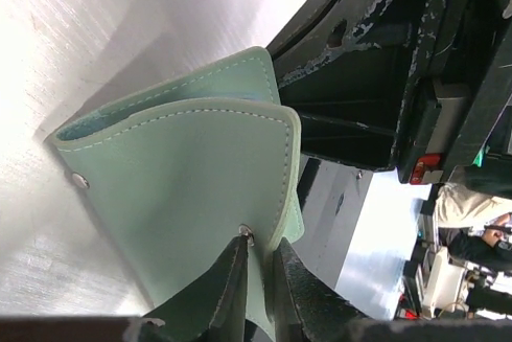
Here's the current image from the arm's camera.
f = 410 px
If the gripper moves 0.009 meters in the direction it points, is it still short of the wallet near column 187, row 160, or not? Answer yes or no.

Yes.

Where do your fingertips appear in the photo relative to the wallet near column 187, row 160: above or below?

Below.

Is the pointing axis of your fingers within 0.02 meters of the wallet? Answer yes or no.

No.

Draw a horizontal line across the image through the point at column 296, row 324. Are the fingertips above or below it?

Above.

